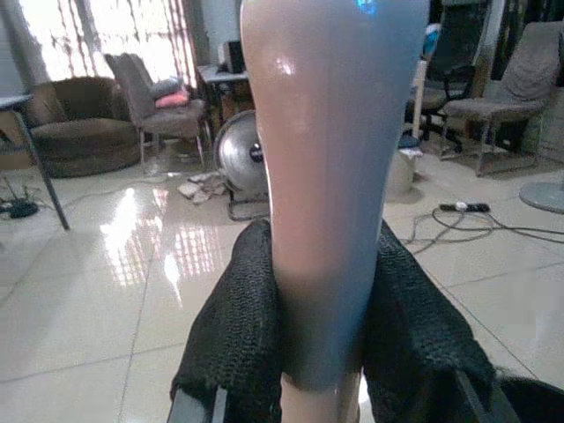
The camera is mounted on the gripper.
> Estimate the real-world distance between the surface at (x=404, y=76) and the surface at (x=327, y=288). Measure in meters. Leave out the unit.
0.048
> How far away does the surface at (x=359, y=282) sit from the point where this was shot in meters? Leave out the unit.
0.067
> How far into the scene is the surface at (x=404, y=100), counting from the camera in meters? Leave out the unit.
0.079
> Depth-wise, the surface at (x=294, y=302) or the surface at (x=528, y=365): which comes first?
surface at (x=294, y=302)
